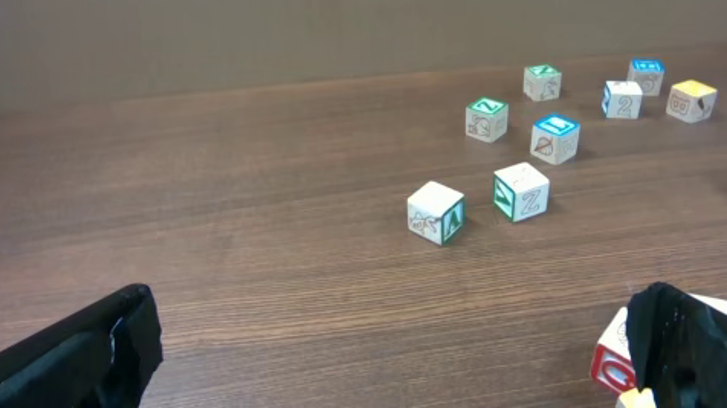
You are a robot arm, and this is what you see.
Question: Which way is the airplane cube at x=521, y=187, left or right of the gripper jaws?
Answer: Right!

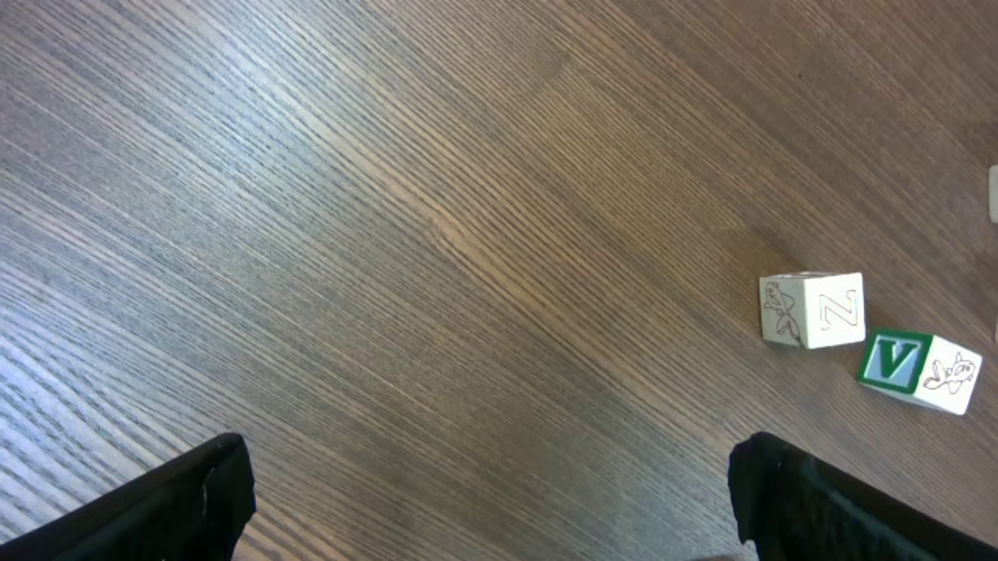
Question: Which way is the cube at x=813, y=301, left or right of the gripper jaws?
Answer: Right!

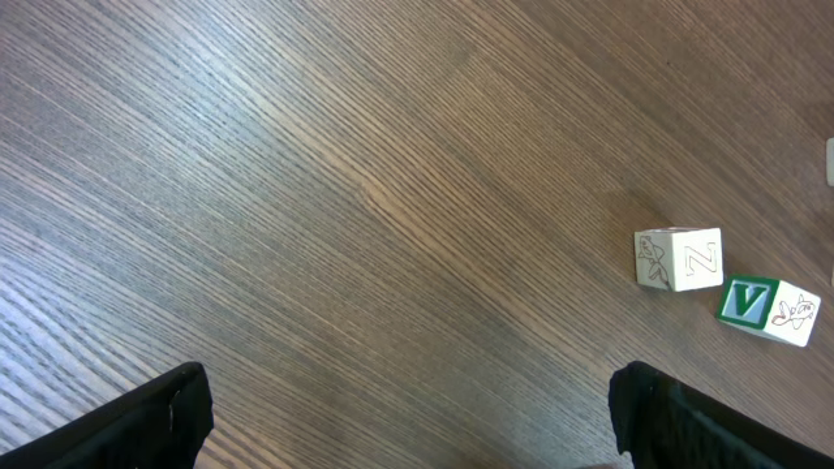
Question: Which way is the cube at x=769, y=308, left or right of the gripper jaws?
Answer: Right!

